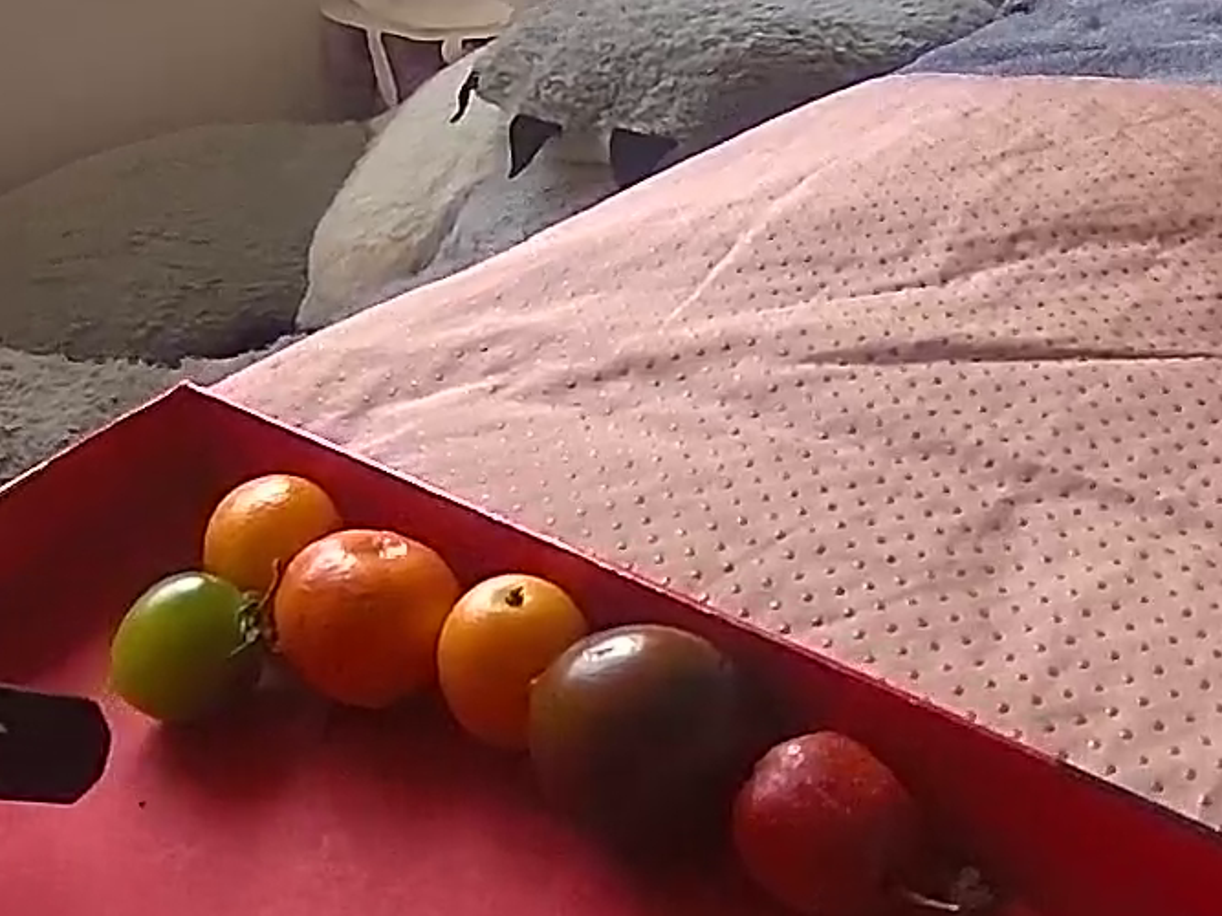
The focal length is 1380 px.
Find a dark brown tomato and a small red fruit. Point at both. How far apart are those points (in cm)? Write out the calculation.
Dark brown tomato: at (634, 717), depth: about 22.8 cm
Small red fruit: at (827, 823), depth: about 21.9 cm
Difference in the image plane: about 3.6 cm
Depth difference = 22.8 - 21.9 = 0.9 cm
Distance = sqrt(difference in the image plane^2 + depth difference^2) = sqrt(3.6^2 + 0.9^2) = 3.7 cm
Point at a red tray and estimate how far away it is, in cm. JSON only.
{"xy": [350, 878], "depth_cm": 24.1}
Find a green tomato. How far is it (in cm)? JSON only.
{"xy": [180, 643], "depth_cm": 25.5}
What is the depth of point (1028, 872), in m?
0.23
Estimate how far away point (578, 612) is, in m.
0.26
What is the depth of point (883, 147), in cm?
45.5
